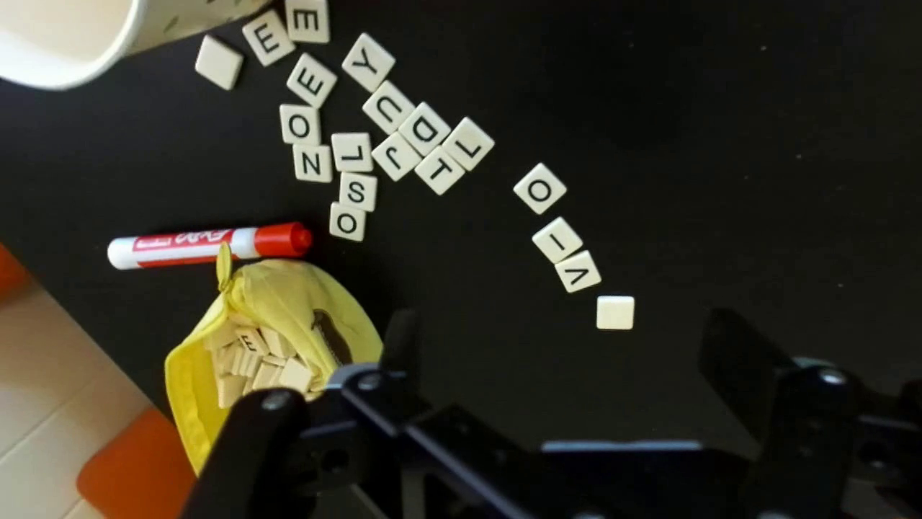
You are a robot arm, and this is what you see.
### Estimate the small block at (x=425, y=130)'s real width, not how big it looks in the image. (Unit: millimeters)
19mm.

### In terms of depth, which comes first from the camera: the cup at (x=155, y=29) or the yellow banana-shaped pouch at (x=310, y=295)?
The cup.

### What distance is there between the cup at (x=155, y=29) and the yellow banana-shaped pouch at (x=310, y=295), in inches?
5.8in.

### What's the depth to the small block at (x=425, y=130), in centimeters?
25.6cm.

